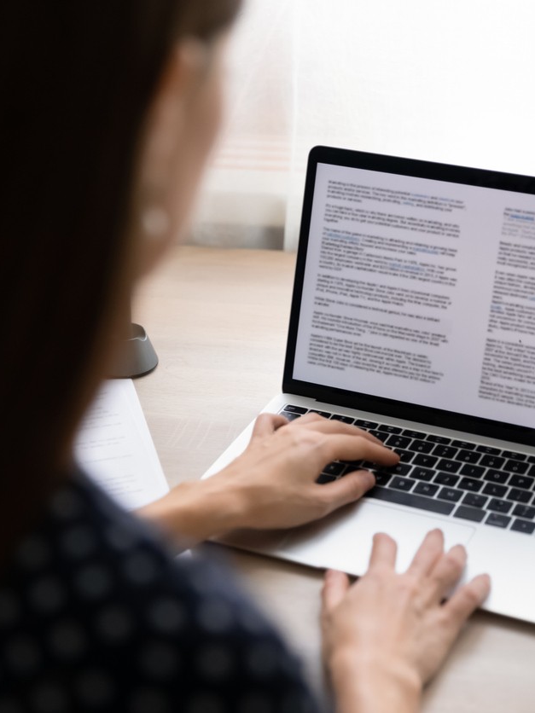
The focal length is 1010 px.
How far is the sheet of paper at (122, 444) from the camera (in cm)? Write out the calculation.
Edge pixels: (105, 382), (146, 504)
Real size ≈ 12.3 cm
Apparent size = √((146 − 105)² + (504 − 382)²) = 129 px
Distance from the camera = focal length × real size ÷ apparent size = 1010 × 12.3 ÷ 129 = 96.3 cm
